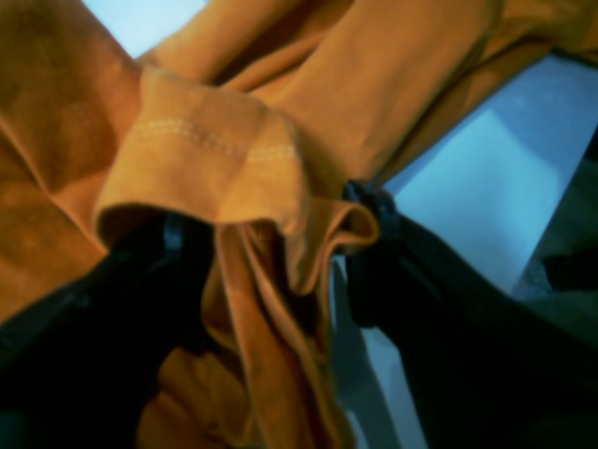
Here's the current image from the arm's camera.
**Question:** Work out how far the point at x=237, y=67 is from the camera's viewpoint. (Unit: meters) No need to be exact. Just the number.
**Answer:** 0.13

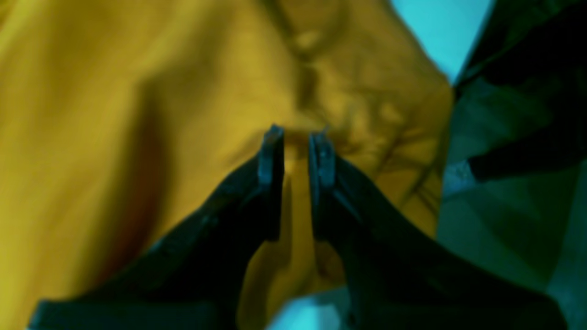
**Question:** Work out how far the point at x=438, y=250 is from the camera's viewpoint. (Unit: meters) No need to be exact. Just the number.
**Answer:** 0.06

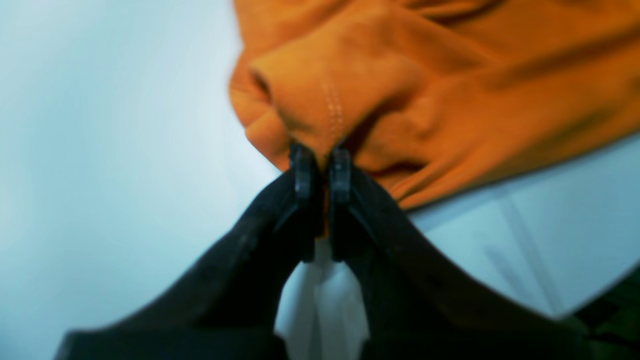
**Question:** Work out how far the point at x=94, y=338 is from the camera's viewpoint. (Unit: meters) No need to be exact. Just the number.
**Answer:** 0.04

